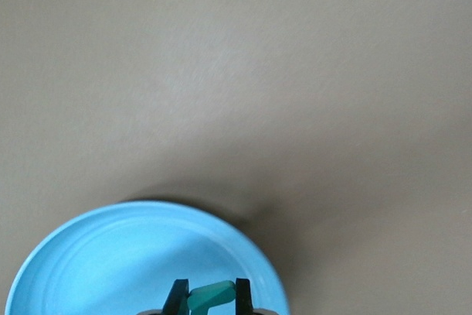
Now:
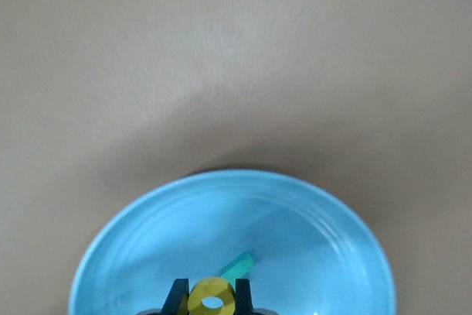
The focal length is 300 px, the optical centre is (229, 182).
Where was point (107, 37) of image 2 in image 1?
[55, 92]
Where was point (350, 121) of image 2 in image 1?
[262, 169]
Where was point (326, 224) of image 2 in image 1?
[237, 256]
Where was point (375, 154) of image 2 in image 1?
[285, 197]
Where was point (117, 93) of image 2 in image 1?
[62, 137]
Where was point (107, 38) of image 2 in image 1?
[55, 92]
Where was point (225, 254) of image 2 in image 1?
[152, 279]
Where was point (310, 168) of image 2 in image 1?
[227, 207]
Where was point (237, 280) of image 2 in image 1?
on the gripper
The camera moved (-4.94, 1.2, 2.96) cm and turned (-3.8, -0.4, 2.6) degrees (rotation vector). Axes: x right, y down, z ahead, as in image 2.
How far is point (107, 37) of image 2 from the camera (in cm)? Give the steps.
Same point in image 1: (55, 92)
Lens distortion: small
Without the rotation = (55, 92) rotated by (3.8, 0.4, -2.6) degrees = (50, 78)
Disparity in x = 50 - 107 = -57 px
Pixels from centre = 50 - 229 = -179 px
Depth = (focal length · move right - pixels from centre · move ahead) / disparity = (300 · (-4.94) - (-179) · 2.96) / (-57) = (-1482 - (-529.84)) / (-57) = -952.16 / (-57) = 16.7 cm
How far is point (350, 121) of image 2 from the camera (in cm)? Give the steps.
Same point in image 1: (262, 169)
Lens distortion: small
Without the rotation = (262, 169) rotated by (3.8, 0.4, -2.6) degrees = (263, 147)
Disparity in x = 263 - 350 = -87 px
Pixels from centre = 263 - 229 = 34 px
Depth = (focal length · move right - pixels from centre · move ahead) / disparity = (300 · (-4.94) - 34 · 2.96) / (-87) = (-1482 - 100.64) / (-87) = -1582.64 / (-87) = 18.2 cm
